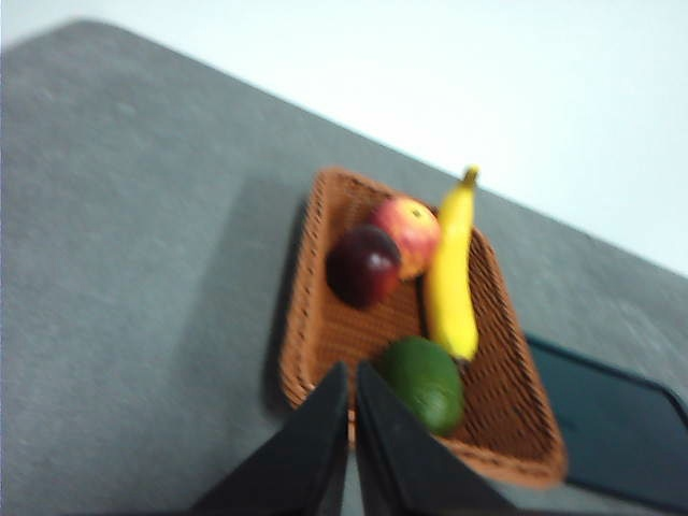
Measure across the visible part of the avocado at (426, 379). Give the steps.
Physical size ≈ 6.5 cm
Endpoints: (394, 342), (460, 418)
Apparent size = √((460 - 394)² + (418 - 342)²) = 101 px
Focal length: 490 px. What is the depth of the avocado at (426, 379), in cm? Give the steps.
Distance = focal length · physical size / apparent size = 490 · 6.5 / 101 = 31.5 cm
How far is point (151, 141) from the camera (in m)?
0.48
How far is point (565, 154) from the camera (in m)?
0.77
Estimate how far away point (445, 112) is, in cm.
72.2
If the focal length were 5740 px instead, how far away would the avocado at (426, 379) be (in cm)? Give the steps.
Distance = focal length · physical size / apparent size = 5740 · 6.5 / 101 = 369.4 cm
